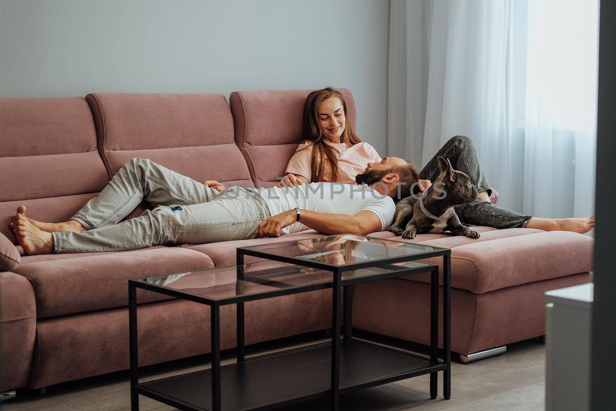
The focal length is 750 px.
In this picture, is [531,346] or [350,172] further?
[350,172]

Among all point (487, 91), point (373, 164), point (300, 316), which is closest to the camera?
point (300, 316)

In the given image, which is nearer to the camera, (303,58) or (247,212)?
(247,212)

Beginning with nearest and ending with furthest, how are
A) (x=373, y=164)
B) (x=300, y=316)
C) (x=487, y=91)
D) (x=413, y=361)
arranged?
(x=413, y=361)
(x=300, y=316)
(x=373, y=164)
(x=487, y=91)

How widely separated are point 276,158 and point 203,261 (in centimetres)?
112

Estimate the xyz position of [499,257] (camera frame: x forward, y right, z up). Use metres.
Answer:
(2.92, 0.75, -0.20)

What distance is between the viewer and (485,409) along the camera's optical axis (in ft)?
8.14

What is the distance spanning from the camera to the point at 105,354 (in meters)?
2.71

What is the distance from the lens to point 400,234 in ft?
11.0

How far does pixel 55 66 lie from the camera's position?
3.70 meters

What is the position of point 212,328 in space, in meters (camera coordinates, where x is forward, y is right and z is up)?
(2.08, -0.26, -0.34)

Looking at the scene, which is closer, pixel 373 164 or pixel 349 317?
pixel 349 317

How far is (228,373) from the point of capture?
250cm

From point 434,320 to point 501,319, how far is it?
507 mm

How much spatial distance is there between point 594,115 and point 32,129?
109 inches

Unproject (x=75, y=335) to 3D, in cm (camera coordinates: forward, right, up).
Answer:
(263, -80, -45)

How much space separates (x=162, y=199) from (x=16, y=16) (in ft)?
3.77

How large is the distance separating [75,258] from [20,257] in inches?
7.3

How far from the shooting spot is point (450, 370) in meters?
2.61

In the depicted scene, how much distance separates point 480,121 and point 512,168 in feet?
1.19

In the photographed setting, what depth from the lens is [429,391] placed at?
269 centimetres

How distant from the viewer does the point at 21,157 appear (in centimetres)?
322

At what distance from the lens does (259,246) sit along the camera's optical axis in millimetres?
2825
